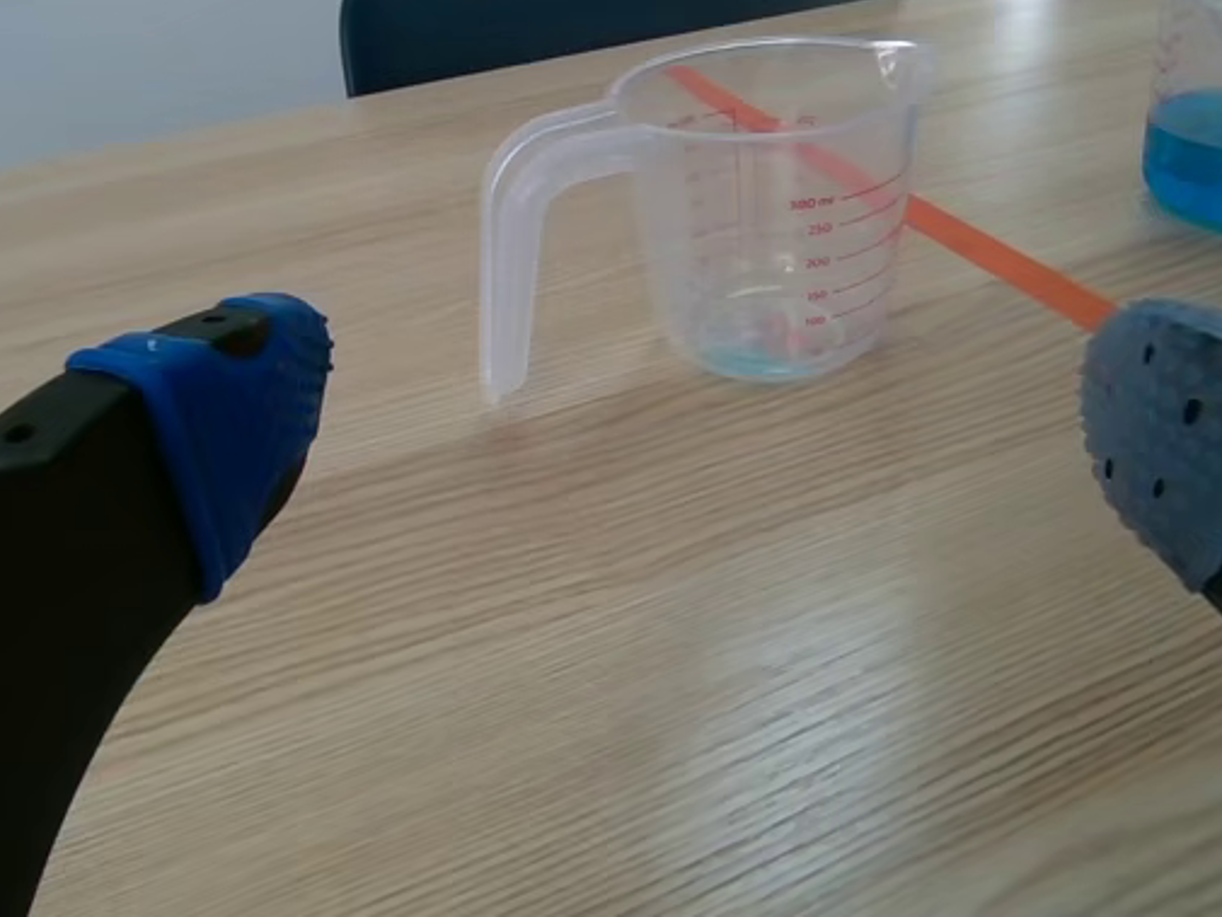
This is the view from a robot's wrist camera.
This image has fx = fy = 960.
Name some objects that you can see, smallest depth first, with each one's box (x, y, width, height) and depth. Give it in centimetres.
1. clear plastic measuring cup: [482, 39, 450, 363]; 25.1 cm
2. orange tape strip: [668, 65, 450, 266]; 32.3 cm

